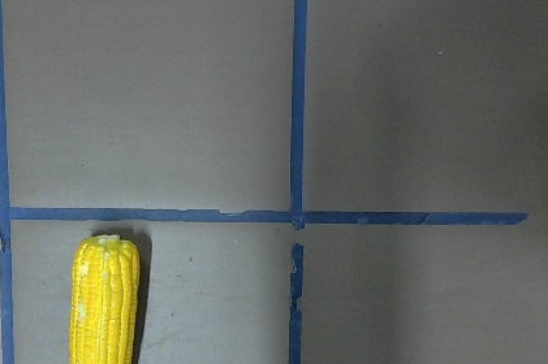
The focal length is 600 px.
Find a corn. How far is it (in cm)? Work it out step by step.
Location: (104, 268)
Opposite edges: (70, 343), (132, 347)
Size in the image = √((132 - 70)² + (347 - 343)²) = 62 px
True size ≈ 4.7 cm
Depth = focal length × true size / size in the image = 600 × 4.7 / 62 = 45.5 cm
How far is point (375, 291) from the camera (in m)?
0.49
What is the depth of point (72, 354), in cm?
46.7
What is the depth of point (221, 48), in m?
0.47
